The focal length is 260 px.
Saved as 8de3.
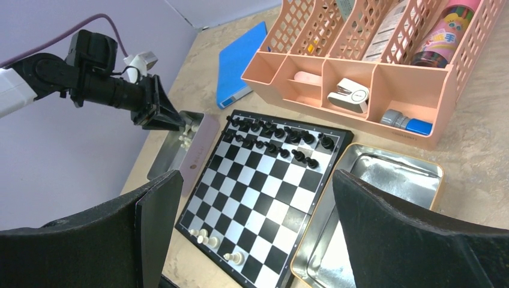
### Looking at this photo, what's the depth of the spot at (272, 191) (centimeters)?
43 centimeters

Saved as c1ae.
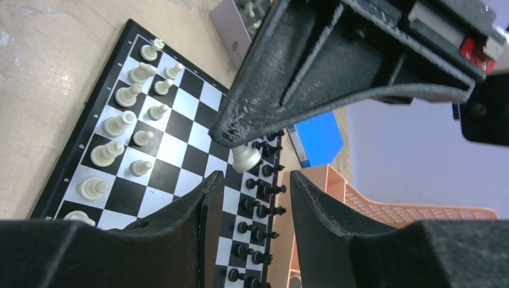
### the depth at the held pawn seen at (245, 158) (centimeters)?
13 centimeters

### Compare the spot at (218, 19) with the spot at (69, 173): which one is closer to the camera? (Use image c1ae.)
the spot at (69, 173)

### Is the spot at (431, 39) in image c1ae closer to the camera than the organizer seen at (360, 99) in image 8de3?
yes

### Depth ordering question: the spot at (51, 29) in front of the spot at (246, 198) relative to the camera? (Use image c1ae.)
yes

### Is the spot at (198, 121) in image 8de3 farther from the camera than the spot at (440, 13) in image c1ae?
yes

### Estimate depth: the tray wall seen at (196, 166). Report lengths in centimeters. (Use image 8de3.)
58 centimeters

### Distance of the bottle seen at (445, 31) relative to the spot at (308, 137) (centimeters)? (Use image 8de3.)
23 centimeters

